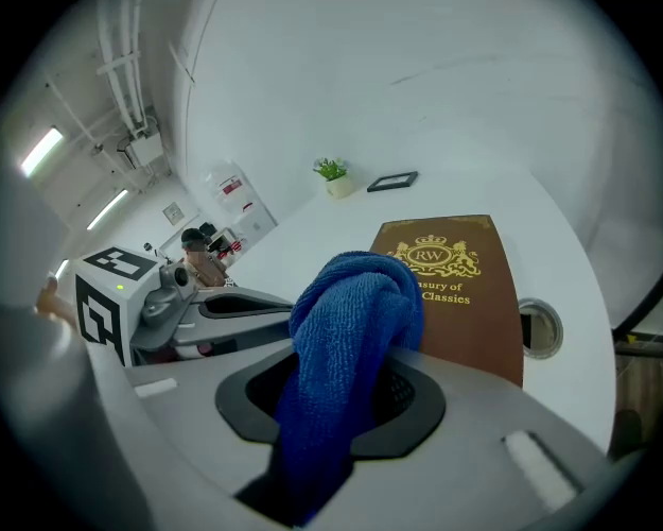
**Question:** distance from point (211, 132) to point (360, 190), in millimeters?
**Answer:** Just about 1502 millimeters.

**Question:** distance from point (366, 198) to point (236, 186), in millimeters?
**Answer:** Just about 1177 millimeters.

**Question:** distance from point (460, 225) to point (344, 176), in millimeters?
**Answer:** Just about 499 millimeters.

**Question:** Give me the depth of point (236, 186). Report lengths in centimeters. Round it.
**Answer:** I'd say 112 centimeters.

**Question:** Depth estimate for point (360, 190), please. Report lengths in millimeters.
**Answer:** Estimated at 565 millimeters.

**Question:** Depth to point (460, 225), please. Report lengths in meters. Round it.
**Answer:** Roughly 0.16 meters.

